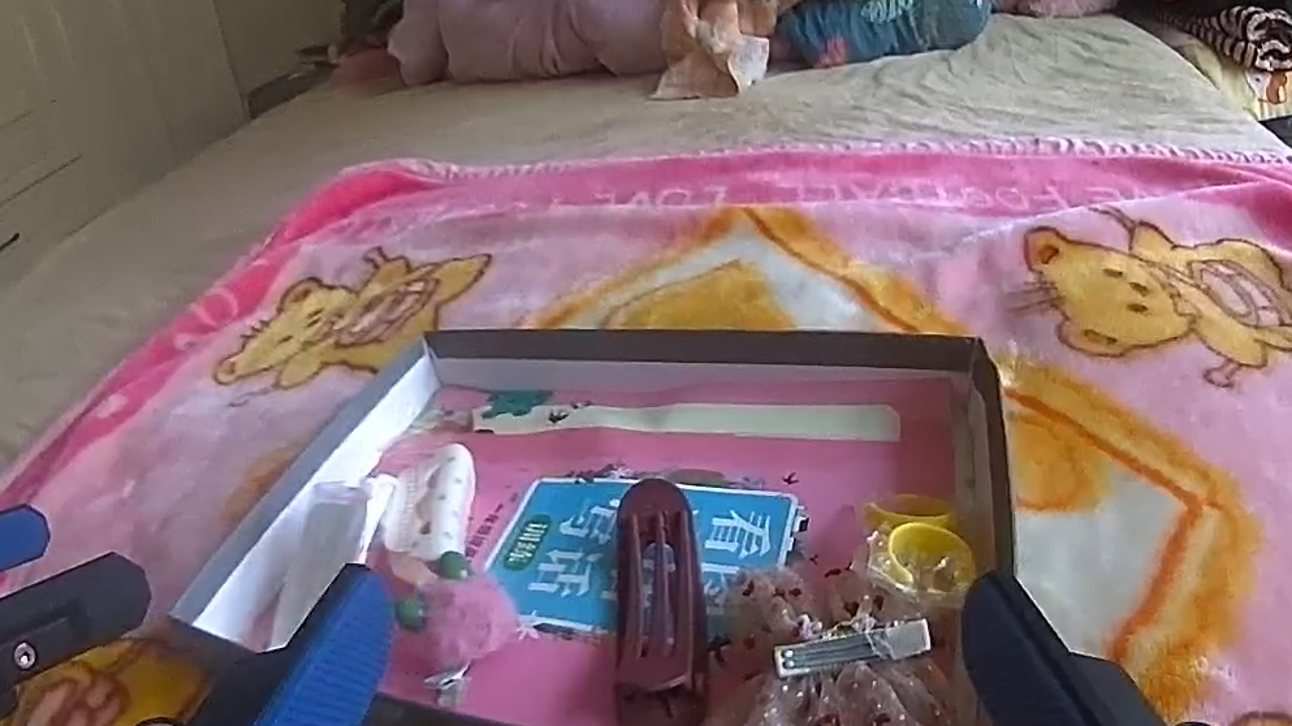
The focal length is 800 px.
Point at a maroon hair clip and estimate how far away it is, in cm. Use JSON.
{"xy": [665, 648], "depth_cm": 25.9}
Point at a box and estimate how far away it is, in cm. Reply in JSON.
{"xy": [230, 595], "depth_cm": 29.5}
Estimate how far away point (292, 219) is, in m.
0.73
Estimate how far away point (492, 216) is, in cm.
64.7
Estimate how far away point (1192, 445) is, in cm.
31.2
